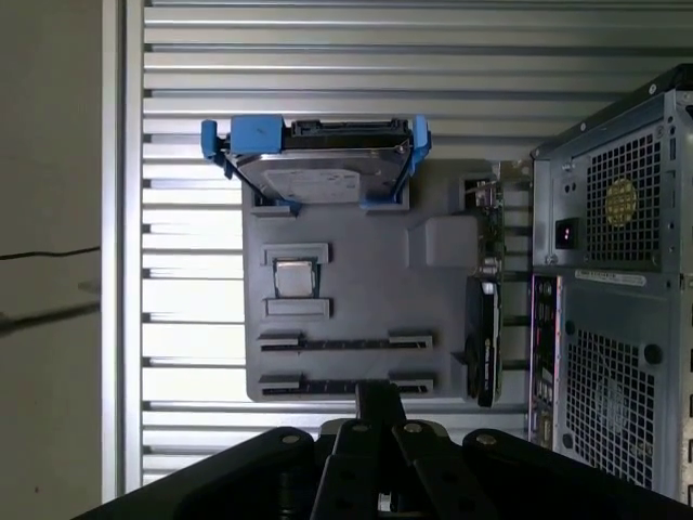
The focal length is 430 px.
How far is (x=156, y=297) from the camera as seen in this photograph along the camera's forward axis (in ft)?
1.239

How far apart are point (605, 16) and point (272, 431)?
1.447ft

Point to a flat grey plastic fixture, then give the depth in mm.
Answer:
(357,244), 368 mm

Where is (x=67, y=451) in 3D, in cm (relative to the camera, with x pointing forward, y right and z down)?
(116.1, -76.7, 51.3)

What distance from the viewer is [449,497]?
0.079 meters

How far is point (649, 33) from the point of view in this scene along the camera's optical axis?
1.211ft

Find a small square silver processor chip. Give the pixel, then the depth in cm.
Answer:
(295, 277), 36.3 cm

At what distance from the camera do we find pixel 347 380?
0.369 metres

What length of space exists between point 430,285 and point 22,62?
1.369 meters

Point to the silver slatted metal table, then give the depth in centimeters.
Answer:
(326,55), 37.4 centimeters

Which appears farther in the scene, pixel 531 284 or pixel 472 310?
pixel 531 284

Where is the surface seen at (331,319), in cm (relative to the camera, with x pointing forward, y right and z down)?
(37.1, -1.3, 4.7)

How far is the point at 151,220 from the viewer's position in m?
0.377

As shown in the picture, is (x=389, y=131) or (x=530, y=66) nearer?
(x=389, y=131)

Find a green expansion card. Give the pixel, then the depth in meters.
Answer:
(484, 326), 0.297 meters

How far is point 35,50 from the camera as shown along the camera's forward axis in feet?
3.799

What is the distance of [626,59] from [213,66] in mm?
362

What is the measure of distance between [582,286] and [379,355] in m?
0.167

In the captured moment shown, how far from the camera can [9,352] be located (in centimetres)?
116.4

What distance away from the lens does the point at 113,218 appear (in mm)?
375

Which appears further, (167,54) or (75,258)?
(75,258)
